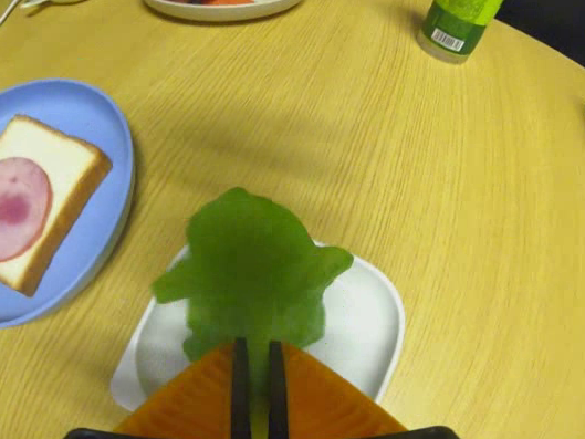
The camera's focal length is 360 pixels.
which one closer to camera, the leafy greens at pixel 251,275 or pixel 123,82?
the leafy greens at pixel 251,275

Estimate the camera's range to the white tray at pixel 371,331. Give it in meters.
0.205 m

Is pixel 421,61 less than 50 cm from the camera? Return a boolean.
true

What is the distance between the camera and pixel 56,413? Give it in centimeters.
16.6 cm

